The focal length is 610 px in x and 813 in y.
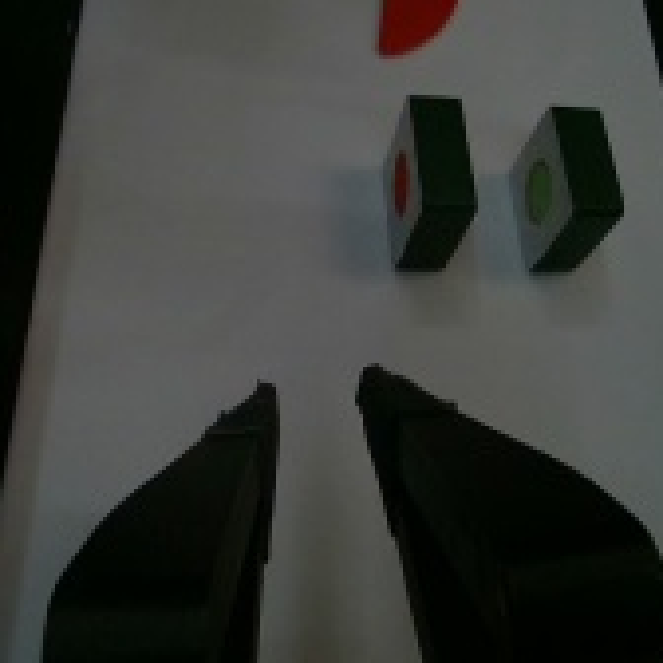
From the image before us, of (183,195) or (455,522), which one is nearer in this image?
(455,522)

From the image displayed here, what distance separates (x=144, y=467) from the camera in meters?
0.205

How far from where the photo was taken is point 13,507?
0.194 m

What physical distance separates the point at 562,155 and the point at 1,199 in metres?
0.209

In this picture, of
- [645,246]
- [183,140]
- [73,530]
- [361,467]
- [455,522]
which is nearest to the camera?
[455,522]

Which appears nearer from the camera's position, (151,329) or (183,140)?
(151,329)

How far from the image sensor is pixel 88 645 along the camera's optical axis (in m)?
0.069

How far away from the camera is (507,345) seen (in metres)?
0.242

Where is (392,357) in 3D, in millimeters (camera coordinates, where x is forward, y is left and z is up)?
(232, -23, -7)

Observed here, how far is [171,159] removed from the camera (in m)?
0.240

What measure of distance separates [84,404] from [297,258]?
3.46 inches

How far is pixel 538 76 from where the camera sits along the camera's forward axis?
285 millimetres

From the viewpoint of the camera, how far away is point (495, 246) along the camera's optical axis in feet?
0.833

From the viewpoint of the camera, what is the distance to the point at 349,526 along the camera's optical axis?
21.2 cm

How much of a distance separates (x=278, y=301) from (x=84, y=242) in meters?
0.074

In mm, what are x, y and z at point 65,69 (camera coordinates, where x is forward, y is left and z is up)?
(244, 110, 81)

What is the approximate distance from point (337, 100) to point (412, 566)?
0.592ft

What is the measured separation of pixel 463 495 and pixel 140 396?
0.495ft

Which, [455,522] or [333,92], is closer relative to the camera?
[455,522]

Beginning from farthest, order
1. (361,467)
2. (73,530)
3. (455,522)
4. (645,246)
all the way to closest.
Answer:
(645,246) → (361,467) → (73,530) → (455,522)

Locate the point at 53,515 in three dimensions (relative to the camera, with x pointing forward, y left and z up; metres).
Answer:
(0.196, 0.091, -0.045)

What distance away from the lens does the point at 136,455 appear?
206 mm

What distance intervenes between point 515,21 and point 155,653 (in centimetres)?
28.5
